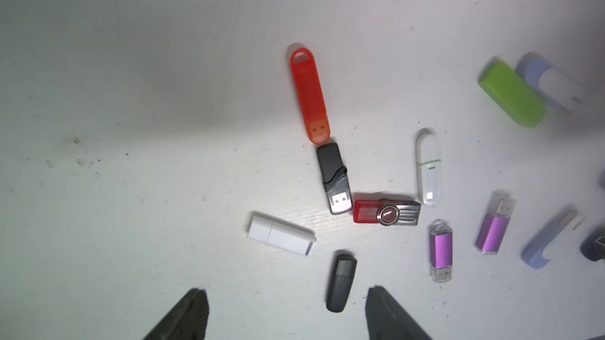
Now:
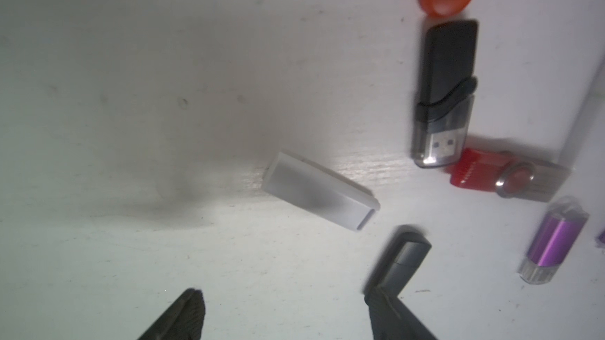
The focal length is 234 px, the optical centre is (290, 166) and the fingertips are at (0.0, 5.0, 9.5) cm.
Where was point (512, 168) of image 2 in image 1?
[382, 209]
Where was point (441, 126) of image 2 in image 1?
[336, 192]
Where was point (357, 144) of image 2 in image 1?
[296, 205]
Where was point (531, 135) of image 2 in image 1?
[395, 188]
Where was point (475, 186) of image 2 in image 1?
[368, 221]
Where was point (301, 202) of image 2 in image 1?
[270, 242]
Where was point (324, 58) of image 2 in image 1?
[269, 167]
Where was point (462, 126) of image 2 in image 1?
[348, 190]
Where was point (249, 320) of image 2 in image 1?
[251, 331]
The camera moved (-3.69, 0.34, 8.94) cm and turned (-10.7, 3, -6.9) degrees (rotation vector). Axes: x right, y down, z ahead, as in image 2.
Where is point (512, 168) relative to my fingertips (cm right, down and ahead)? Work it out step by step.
Match in image 1: (382, 209)
Lens distortion: small
Corrected for the turn = (382, 209) rotated by (10.7, -3, 6.9) degrees = (363, 174)
Shift in x = 363 − 512 = -149 px
Pixels from centre = 363 − 290 = 73 px
Depth = (focal length × move right − pixels from centre × move ahead) ÷ shift = (234 × (-3.69) − 73 × 8.94) ÷ (-149) = (-863.46 − 652.62) ÷ (-149) = -1516.08 ÷ (-149) = 10.2 cm
Right of the camera = (x − centre x) × depth ÷ focal length = (512 − 290) × 10.2 ÷ 234 = 9.7 cm
Down from the camera = (y − centre y) × depth ÷ focal length = (168 − 166) × 10.2 ÷ 234 = 0.1 cm
From the fingertips = (right, down, depth) − fingertips = (9.7, 0.1, 10.2) − (0.0, 5.0, 9.5) = (9.7, -4.9, 0.7) cm
Would closing now pinch that exact spot? no
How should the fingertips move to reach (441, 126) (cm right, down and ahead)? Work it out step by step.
Match in image 1: (336, 192)
Lens distortion: small
Corrected for the turn = (336, 192) rotated by (10.7, -3, 6.9) degrees = (322, 153)
Shift in x = 322 − 441 = -119 px
Pixels from centre = 322 − 290 = 32 px
Depth = (focal length × move right − pixels from centre × move ahead) ÷ shift = (234 × (-3.69) − 32 × 8.94) ÷ (-119) = (-863.46 − 286.08) ÷ (-119) = -1149.54 ÷ (-119) = 9.7 cm
Right of the camera ≈ 6.3 cm
Down from the camera ≈ -1.5 cm
From the fingertips = (right, down, depth) − fingertips = (6.3, -1.5, 9.7) − (0.0, 5.0, 9.5) = (6.3, -6.5, 0.2) cm
Would closing now pinch that exact spot? no
